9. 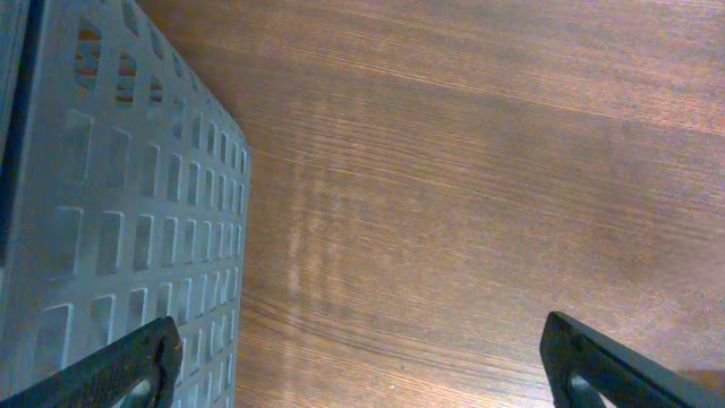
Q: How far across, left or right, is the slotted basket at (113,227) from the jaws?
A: 0.107 meters to the left.
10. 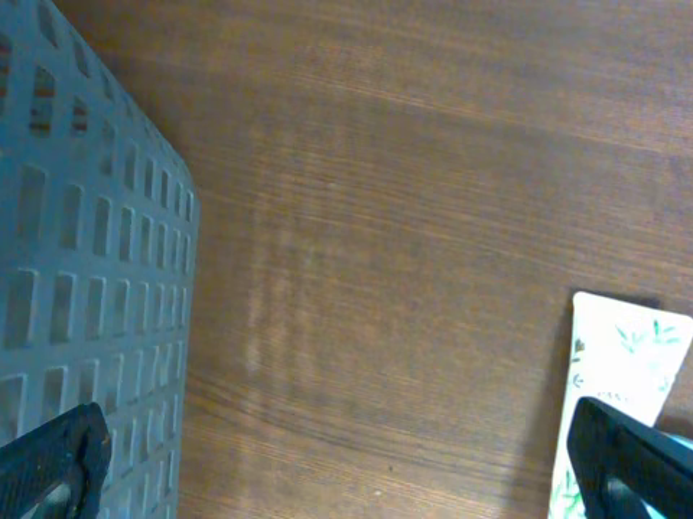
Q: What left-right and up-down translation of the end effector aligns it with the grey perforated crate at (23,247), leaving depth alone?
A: 0.107 meters to the left, 0.007 meters up.
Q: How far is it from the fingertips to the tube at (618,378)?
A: 0.308 meters.
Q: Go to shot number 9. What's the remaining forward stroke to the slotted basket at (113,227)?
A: 0.066 meters.
